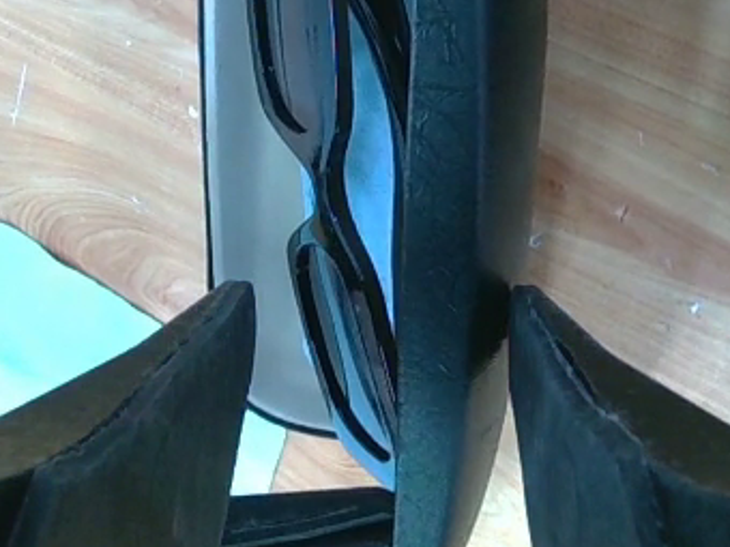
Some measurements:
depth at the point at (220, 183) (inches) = 8.1
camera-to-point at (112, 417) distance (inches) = 3.5
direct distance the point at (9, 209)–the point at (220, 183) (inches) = 4.9
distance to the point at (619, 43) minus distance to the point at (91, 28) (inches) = -2.9
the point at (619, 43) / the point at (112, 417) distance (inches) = 5.2
